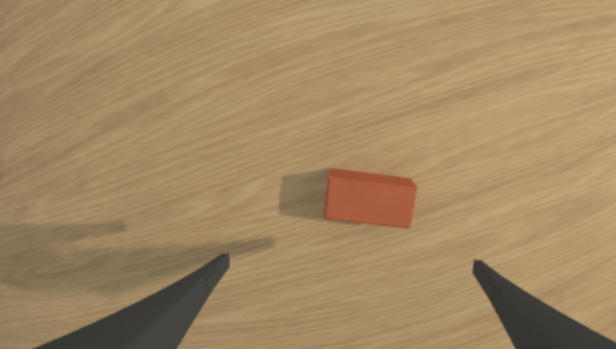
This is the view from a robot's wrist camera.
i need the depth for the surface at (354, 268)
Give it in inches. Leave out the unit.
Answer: 9.3
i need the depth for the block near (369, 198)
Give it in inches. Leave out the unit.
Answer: 7.8
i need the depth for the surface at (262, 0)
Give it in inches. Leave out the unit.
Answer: 8.3
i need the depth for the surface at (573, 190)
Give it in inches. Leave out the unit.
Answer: 8.2
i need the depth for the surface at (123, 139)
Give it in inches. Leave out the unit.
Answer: 9.5
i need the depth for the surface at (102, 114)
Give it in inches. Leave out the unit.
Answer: 9.4
